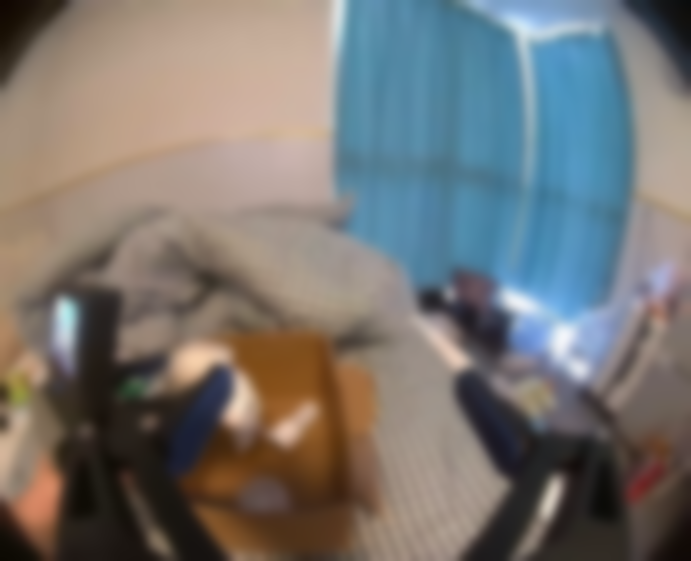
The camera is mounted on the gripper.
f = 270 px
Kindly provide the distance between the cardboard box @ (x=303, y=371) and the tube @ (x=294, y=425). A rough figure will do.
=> 4 inches
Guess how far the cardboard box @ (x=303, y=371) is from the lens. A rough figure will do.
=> 18 inches
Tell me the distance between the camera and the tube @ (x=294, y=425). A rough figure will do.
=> 15 inches
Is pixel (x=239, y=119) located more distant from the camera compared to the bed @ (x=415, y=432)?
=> yes
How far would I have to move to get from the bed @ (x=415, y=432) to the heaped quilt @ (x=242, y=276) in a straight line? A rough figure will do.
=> 15 inches
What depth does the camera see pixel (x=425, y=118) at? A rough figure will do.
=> 52 inches
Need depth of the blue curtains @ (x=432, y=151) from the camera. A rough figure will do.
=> 57 inches
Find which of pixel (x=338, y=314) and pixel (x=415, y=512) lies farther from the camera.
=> pixel (x=338, y=314)
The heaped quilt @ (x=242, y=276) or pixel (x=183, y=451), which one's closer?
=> pixel (x=183, y=451)
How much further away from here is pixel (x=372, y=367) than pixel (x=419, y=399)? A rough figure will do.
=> 3 inches
